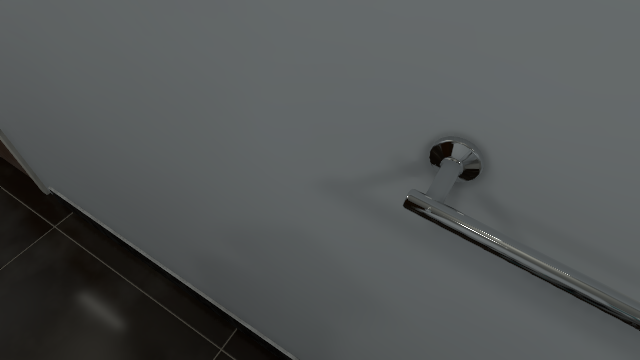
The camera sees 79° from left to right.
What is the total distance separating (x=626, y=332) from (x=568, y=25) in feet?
1.03

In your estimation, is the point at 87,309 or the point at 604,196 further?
the point at 87,309

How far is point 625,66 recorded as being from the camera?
0.772ft

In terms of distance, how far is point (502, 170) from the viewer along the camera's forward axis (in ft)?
1.09

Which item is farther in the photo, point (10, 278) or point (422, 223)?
point (10, 278)

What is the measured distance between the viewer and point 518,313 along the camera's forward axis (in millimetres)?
449

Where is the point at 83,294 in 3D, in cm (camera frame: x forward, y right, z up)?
(131.4, -79.6, -38.6)

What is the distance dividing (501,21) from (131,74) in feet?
1.66

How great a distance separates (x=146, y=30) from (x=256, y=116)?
0.564 ft

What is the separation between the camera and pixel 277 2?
34.3cm

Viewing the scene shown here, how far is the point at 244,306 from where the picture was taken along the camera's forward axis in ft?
3.58

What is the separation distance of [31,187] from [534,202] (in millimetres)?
1815

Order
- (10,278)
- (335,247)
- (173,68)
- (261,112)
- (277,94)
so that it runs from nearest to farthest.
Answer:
1. (277,94)
2. (261,112)
3. (173,68)
4. (335,247)
5. (10,278)

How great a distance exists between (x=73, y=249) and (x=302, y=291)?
1.07m

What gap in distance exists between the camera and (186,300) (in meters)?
1.33

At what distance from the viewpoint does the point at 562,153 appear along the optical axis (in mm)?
293

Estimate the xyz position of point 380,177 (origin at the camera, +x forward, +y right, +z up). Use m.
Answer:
(0.422, 0.065, 0.003)

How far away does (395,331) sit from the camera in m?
0.66

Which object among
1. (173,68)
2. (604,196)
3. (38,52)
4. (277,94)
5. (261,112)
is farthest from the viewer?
(38,52)

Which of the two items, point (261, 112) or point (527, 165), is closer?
point (527, 165)

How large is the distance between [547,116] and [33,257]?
64.70 inches

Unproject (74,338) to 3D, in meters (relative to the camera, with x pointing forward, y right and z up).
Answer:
(1.227, -0.772, -0.498)

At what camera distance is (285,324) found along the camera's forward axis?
989mm
